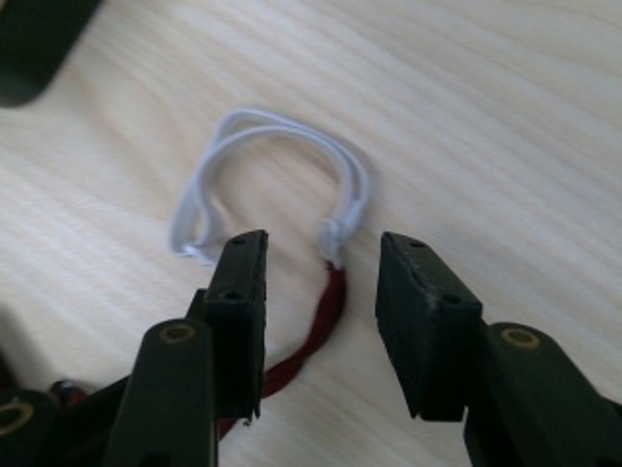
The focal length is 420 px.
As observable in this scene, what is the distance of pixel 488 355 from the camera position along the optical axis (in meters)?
0.07

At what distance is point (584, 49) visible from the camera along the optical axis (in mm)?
131

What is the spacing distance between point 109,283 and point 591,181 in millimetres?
154

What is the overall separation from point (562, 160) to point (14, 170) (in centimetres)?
17.8

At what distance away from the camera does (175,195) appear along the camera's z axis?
0.446 ft

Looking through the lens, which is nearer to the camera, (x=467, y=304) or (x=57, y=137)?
(x=467, y=304)

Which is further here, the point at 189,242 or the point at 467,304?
the point at 189,242

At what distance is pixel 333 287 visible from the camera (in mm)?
133

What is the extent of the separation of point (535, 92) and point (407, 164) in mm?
43

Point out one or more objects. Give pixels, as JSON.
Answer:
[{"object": "red cord", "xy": [321, 322]}]

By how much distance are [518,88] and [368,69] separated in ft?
0.15

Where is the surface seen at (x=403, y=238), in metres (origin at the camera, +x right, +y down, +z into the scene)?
(0.021, 0.001, 0.097)

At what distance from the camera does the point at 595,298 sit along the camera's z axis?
0.13 meters

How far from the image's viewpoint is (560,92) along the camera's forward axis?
0.13 metres

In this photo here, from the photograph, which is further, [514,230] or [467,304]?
[514,230]

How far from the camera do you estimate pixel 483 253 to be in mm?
133

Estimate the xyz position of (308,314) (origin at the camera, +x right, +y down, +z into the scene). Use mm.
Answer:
(-1, 26, 135)

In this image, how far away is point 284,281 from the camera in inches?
5.32
